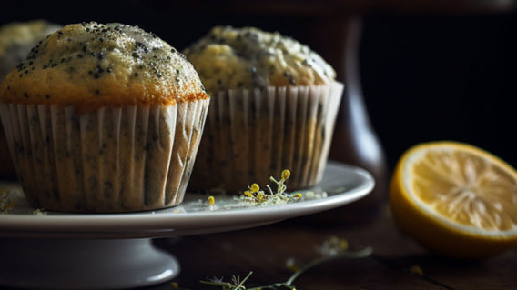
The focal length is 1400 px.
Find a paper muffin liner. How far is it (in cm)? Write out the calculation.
Pixel: (104, 155)
Edges: (11, 155), (196, 153)
Size in the image = sqrt((196 - 11)^2 + (155 - 153)^2) = 185 px
True size: about 6.4 cm
Distance from the camera = focal length * true size / size in the image = 1400 * 6.4 / 185 = 48.4 cm
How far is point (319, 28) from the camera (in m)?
0.636
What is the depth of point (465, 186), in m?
0.555
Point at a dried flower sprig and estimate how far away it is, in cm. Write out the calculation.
Pixel: (261, 195)
Edges: (207, 206), (299, 192)
Size in the image = sqrt((299 - 207)^2 + (206 - 192)^2) = 93 px
True size: about 3.3 cm
Distance from the camera = focal length * true size / size in the image = 1400 * 3.3 / 93 = 49.7 cm
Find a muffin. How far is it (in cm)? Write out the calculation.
Pixel: (102, 121)
Edges: (2, 116), (203, 125)
Size in the image = sqrt((203 - 2)^2 + (125 - 116)^2) = 201 px
True size: about 7.0 cm
Distance from the camera = focal length * true size / size in the image = 1400 * 7.0 / 201 = 48.8 cm
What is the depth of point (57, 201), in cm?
49.0
